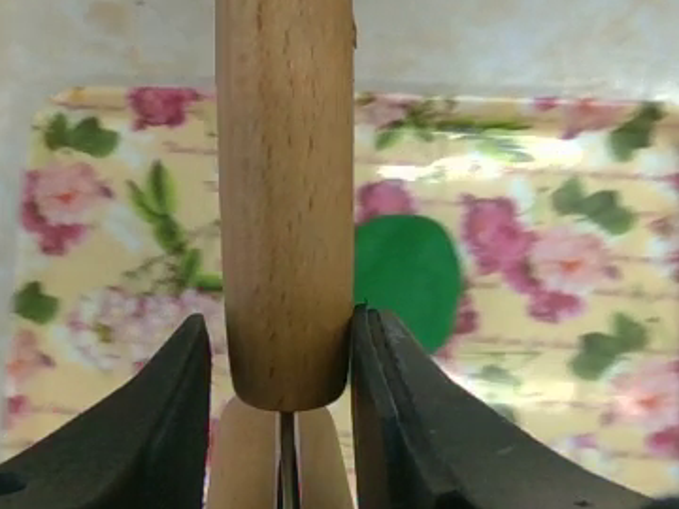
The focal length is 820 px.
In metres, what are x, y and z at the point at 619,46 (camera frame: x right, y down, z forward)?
(0.126, -0.094, 0.372)

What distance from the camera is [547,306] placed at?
0.36m

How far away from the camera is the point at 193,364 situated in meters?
0.12

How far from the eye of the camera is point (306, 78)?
5.09 inches

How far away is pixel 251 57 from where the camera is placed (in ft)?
0.42

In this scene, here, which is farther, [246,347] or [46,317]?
[46,317]

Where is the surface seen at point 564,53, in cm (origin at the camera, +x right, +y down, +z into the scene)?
(10.1, -9.1, 37.1)

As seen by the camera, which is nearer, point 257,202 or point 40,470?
point 40,470

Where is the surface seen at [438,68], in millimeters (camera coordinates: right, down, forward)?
(44, -84, 369)

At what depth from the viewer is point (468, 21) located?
14.63 inches

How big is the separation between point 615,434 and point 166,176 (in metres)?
0.22

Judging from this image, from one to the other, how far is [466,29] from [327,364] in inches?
10.57

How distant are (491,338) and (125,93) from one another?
19.5 centimetres

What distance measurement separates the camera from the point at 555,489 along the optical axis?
0.08 meters

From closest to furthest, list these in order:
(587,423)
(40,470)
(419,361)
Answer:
(40,470) → (419,361) → (587,423)

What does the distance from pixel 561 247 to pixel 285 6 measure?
25.7cm

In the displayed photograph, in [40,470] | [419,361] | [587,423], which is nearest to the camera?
[40,470]

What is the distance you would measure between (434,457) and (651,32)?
336 mm

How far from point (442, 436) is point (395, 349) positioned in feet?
0.11

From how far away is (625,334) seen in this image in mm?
356

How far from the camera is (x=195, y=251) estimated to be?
35.7cm

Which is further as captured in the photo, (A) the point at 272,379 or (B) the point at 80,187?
(B) the point at 80,187

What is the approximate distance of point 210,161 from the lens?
1.186 ft
